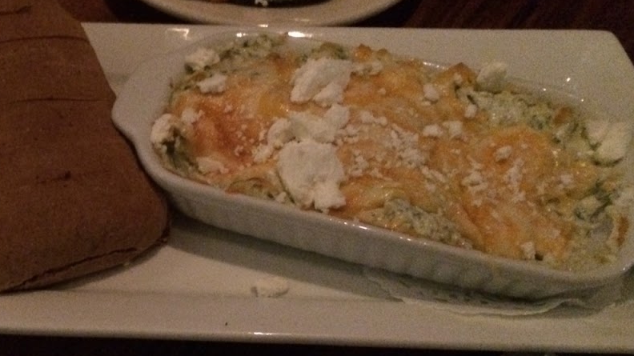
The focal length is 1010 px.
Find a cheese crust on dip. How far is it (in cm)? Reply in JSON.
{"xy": [401, 149], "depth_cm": 38.7}
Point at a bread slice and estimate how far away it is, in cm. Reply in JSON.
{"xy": [24, 148], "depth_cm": 39.1}
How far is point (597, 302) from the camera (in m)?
0.36
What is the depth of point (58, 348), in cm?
37.8
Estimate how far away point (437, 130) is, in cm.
39.5
